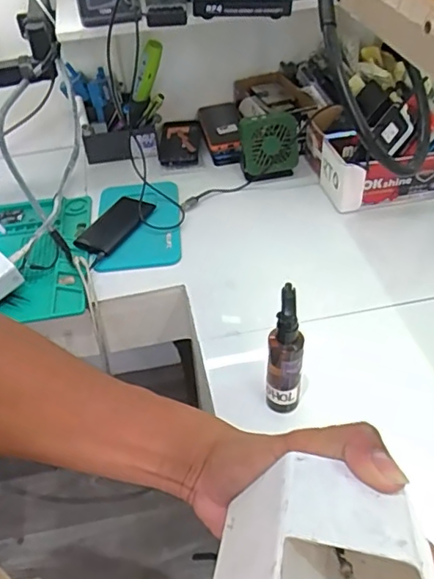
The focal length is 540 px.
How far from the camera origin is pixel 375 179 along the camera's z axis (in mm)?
855

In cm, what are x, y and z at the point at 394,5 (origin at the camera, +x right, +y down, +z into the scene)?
(12.8, -20.6, 39.3)

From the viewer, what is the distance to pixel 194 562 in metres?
1.26

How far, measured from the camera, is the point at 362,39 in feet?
3.12

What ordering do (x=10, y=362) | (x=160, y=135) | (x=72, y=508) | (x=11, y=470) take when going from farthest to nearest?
1. (x=11, y=470)
2. (x=72, y=508)
3. (x=160, y=135)
4. (x=10, y=362)

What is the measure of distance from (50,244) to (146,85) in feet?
1.12

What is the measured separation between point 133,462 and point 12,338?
0.394 ft

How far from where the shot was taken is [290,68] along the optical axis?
1045 mm

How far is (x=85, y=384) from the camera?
368mm

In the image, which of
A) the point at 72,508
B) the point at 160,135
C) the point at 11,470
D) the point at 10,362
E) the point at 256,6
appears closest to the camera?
the point at 10,362

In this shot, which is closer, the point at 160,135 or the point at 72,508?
the point at 160,135

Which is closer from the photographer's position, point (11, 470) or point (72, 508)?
point (72, 508)

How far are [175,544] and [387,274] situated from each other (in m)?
0.85

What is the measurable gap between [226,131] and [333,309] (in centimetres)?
48.6

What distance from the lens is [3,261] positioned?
76.4 cm

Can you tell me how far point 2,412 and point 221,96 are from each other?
2.910ft

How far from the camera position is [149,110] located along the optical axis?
3.272 ft

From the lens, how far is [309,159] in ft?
3.27

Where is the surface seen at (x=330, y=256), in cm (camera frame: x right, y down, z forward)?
(17.2, -5.1, 83.1)

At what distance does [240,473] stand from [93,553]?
1.16 meters

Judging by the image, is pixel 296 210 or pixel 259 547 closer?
pixel 259 547

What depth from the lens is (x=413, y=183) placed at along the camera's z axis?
885mm

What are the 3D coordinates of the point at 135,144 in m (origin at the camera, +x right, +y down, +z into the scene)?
(-0.154, -0.274, 1.026)
